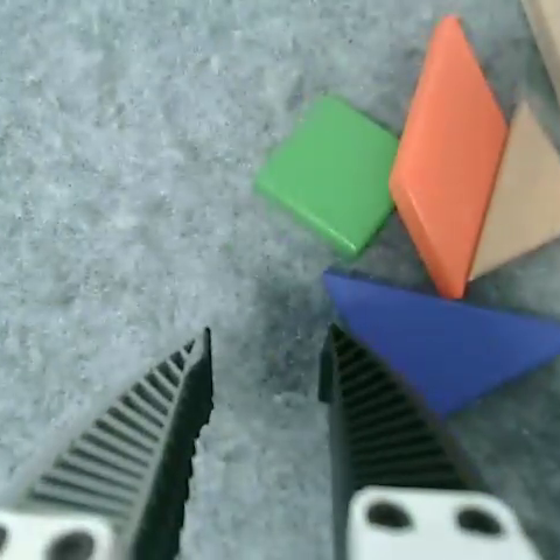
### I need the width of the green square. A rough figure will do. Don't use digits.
thirty-two millimetres

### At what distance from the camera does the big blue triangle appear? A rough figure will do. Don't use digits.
one hundred twenty-two millimetres

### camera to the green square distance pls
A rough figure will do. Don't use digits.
one hundred thirty-two millimetres

